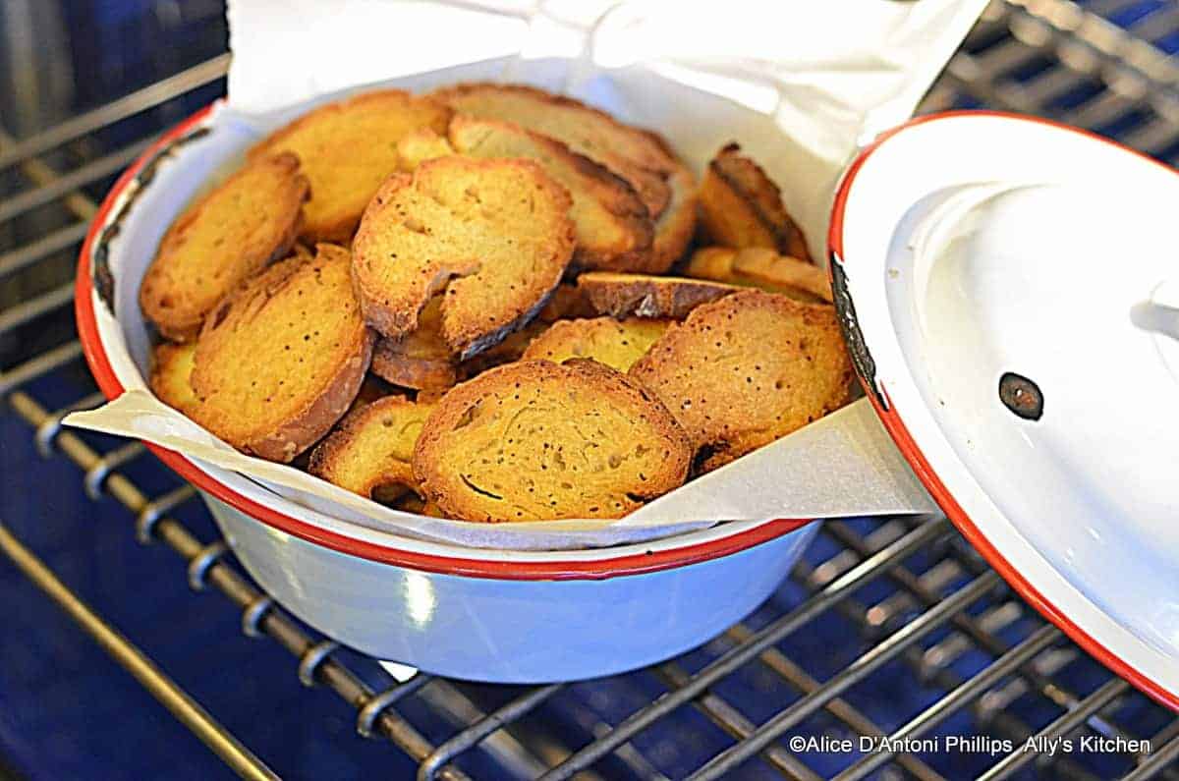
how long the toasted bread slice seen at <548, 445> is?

I'd guess 6.9 centimeters.

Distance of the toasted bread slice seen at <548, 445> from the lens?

54.7 centimeters.

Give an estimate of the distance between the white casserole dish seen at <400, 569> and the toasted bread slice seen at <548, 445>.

I'd say 5.1 centimeters.

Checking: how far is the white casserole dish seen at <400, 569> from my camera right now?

It's about 52.8 centimeters away.

